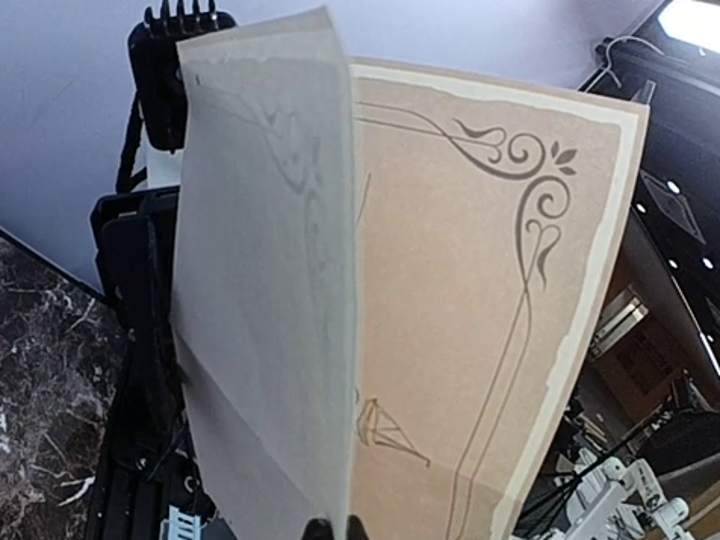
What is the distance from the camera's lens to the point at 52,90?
0.55 meters

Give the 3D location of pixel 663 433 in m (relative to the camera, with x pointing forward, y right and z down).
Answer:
(2.439, 1.681, 0.894)

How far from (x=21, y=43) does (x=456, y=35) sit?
0.55 meters

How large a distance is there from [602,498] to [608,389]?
5.62 metres

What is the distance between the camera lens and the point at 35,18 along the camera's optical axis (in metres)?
0.50

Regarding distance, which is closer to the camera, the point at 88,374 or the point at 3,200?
the point at 88,374

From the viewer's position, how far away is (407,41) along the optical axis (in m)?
0.61

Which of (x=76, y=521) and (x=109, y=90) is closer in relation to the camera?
(x=76, y=521)

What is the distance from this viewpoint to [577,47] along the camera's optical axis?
644mm

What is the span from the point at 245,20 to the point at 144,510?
0.56 metres

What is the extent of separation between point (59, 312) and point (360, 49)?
1.636 feet

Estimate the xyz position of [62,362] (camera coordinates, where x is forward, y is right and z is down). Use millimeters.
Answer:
(517, -336, 107)

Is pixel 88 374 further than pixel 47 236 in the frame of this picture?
No

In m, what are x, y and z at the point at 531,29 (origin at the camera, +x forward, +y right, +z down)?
(0.622, 0.235, -0.320)

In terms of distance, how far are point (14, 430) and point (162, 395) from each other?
0.39 metres

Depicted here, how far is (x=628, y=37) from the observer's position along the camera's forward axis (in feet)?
1.99

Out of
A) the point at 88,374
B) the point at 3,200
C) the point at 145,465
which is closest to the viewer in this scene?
the point at 145,465

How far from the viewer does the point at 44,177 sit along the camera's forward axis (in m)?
0.60

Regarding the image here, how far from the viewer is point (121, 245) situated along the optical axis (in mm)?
174

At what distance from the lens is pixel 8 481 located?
0.36 m

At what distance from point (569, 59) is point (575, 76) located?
2.8cm

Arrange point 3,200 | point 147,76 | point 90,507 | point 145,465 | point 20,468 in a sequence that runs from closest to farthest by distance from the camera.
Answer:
point 147,76 < point 20,468 < point 90,507 < point 145,465 < point 3,200

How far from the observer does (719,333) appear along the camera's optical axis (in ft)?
16.55
